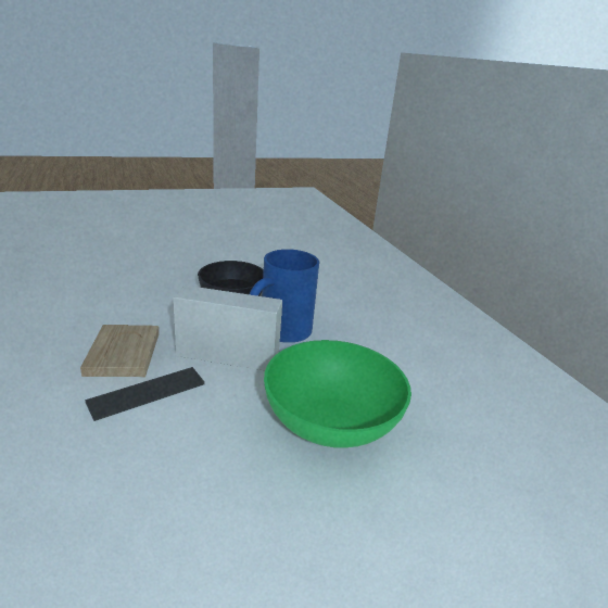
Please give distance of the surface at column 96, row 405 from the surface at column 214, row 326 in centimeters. 13.8
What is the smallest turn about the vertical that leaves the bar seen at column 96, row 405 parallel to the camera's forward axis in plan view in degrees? 52
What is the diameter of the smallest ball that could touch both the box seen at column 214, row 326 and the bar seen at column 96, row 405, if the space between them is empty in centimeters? 1.8
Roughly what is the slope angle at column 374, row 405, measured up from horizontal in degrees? 37
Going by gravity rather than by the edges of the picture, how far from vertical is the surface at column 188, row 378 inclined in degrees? 90
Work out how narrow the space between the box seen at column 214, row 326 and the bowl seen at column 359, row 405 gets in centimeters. 2.5
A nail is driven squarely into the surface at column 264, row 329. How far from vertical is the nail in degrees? 90
